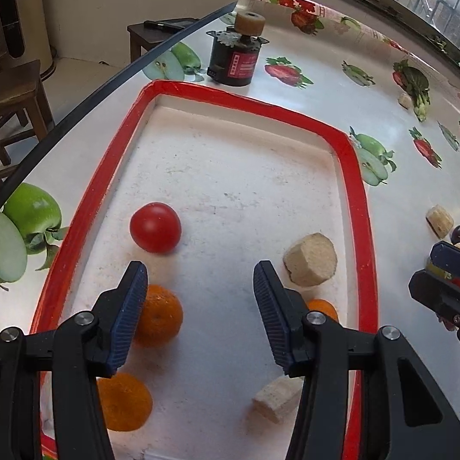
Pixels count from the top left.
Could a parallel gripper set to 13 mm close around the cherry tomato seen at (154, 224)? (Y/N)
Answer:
N
